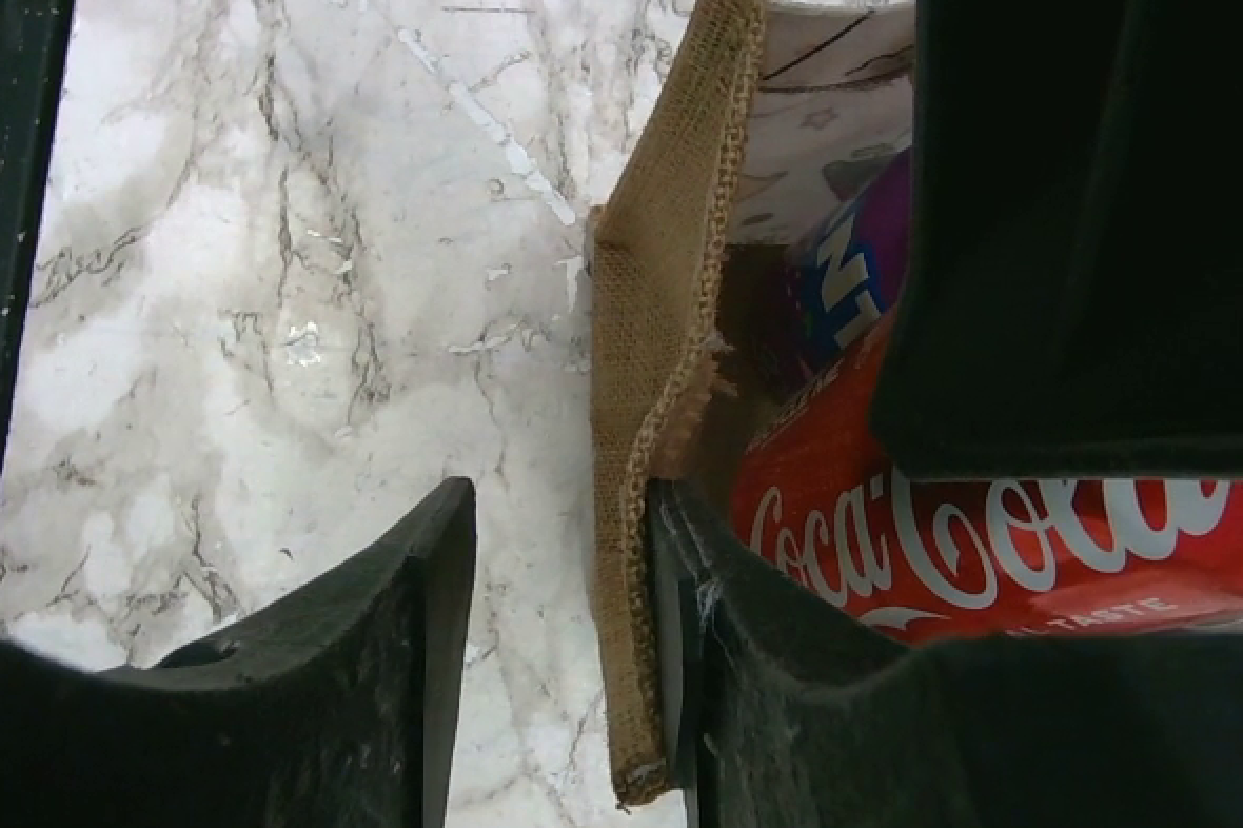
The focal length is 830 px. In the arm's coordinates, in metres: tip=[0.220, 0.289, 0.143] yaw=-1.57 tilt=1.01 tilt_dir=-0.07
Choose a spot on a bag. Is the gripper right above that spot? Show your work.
Bag: pixel (784, 104)
Where the gripper would land: (530, 495)
Error right in the image ≈ 0.046 m
Error up in the image ≈ 0.078 m
Image right, in the arm's axes = (cos(yaw), sin(yaw)) = (cos(-1.57), sin(-1.57)) = (0.001, -1.000)
Image up, in the arm's axes = (-sin(yaw), cos(yaw)) = (1.000, 0.001)
Move = error right × image right + error up × image up = 0.046 × (0.001, -1.000) + 0.078 × (1.000, 0.001) = (0.078, -0.046) m
Target = tip + move = (0.220, 0.289) + (0.078, -0.046) = (0.298, 0.243) m
Distance to move = √(0.078² + (-0.046)²) = 0.091 m
Lined up (within 0.02 m)? 0.091 ≥ 0.02, so no
